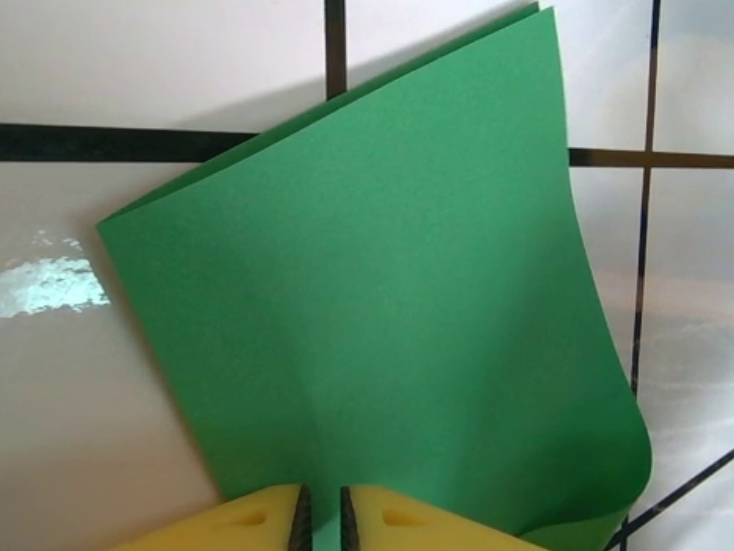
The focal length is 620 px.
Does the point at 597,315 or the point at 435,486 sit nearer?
the point at 435,486

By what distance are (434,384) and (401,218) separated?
1.21 inches

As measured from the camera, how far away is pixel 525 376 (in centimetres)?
12.9

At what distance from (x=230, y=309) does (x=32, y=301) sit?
0.03 meters

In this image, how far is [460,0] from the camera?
10.8 centimetres

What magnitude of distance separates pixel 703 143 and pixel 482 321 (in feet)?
0.35

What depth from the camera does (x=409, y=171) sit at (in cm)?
10.1

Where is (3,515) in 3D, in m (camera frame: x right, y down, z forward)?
(-0.041, 0.027, 0.066)

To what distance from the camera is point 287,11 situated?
85 mm

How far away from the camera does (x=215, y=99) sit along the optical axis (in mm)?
79

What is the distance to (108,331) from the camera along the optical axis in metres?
0.07

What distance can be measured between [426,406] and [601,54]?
87mm

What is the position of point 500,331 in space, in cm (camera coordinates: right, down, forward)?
(2.5, 1.1, 12.2)

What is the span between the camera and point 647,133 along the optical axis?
158 millimetres

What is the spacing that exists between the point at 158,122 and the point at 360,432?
2.23 inches

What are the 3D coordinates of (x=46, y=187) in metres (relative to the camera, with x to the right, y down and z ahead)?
(-0.035, -0.010, 0.066)

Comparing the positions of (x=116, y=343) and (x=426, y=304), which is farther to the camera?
(x=426, y=304)

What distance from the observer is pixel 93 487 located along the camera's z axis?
0.238 feet

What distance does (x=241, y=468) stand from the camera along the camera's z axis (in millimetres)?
86

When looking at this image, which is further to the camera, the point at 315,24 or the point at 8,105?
the point at 315,24

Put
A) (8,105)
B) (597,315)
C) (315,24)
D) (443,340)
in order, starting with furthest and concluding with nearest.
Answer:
1. (597,315)
2. (443,340)
3. (315,24)
4. (8,105)

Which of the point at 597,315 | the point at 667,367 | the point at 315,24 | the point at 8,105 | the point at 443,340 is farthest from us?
the point at 667,367

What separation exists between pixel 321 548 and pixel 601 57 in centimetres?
11.6
